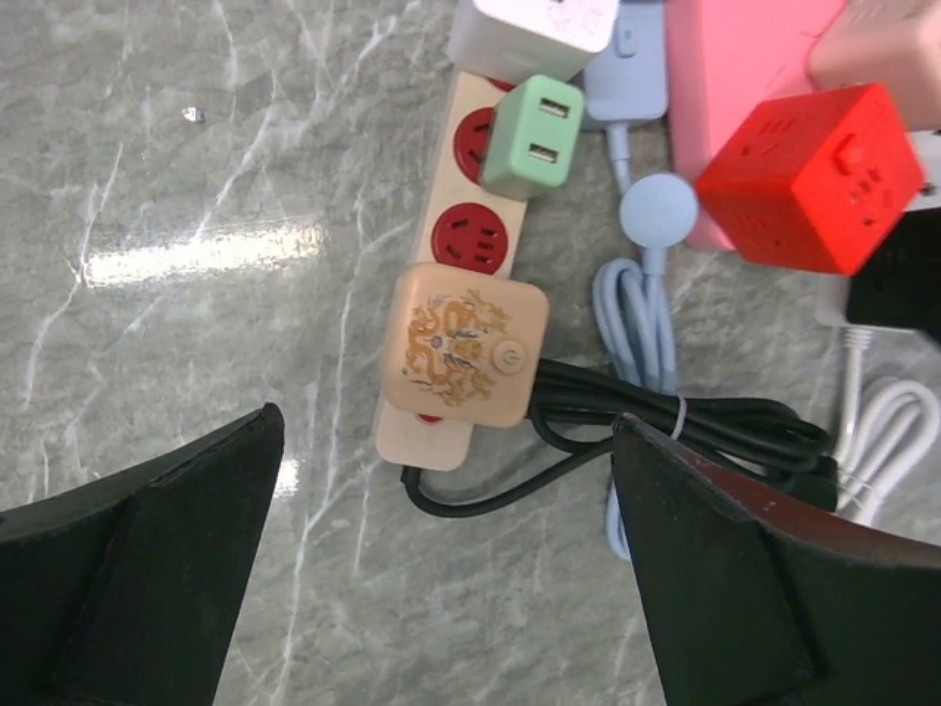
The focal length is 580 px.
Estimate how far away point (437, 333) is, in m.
0.212
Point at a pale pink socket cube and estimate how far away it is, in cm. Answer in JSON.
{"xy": [884, 40], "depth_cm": 24.6}
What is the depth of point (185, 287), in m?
0.276
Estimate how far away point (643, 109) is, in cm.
28.2
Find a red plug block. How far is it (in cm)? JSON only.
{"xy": [809, 187], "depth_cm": 23.1}
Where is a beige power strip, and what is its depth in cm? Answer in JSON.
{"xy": [435, 444], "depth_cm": 28.1}
